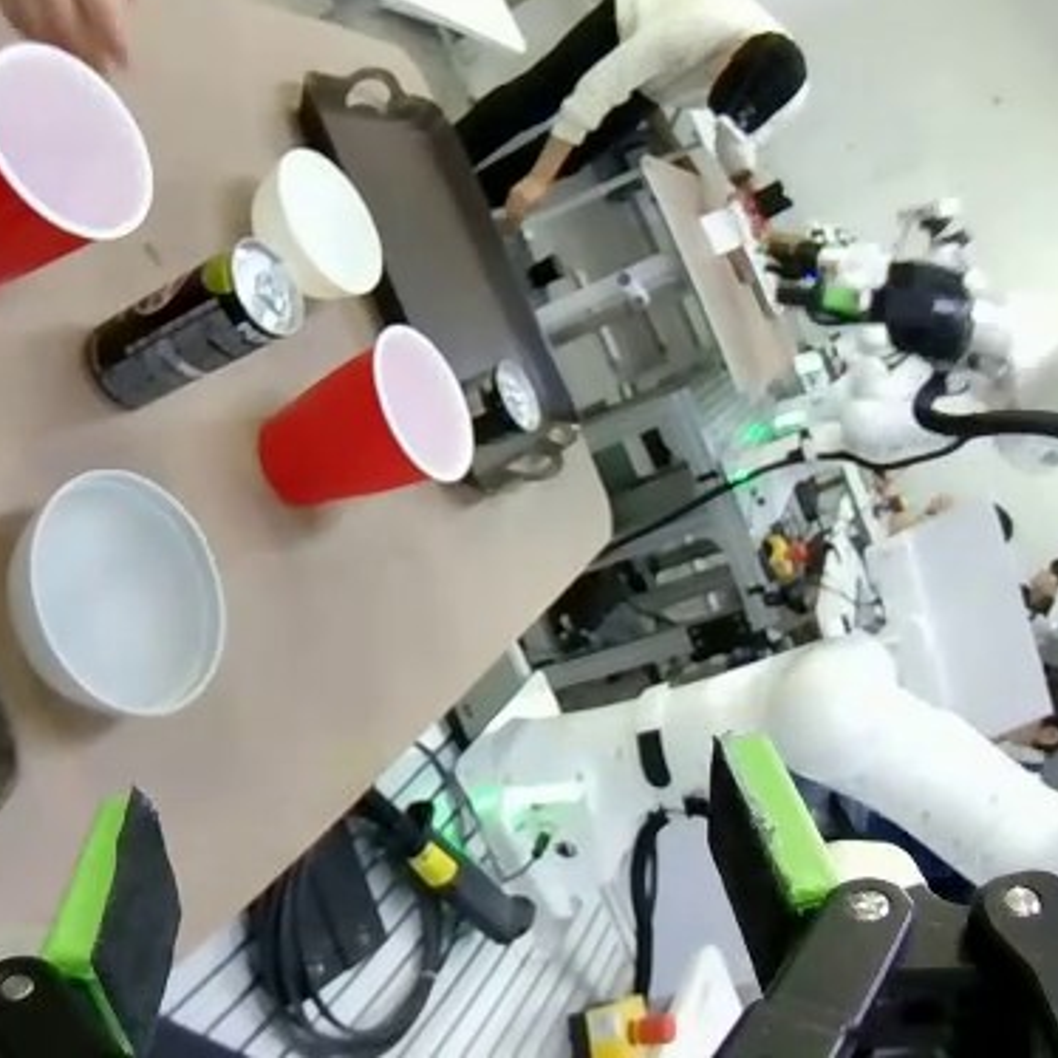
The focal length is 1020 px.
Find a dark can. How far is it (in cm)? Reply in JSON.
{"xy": [233, 306], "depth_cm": 47.3}
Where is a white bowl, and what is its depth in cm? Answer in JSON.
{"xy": [114, 575], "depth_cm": 47.8}
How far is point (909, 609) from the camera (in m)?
2.10
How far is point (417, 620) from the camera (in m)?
0.71
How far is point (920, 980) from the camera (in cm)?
8.7
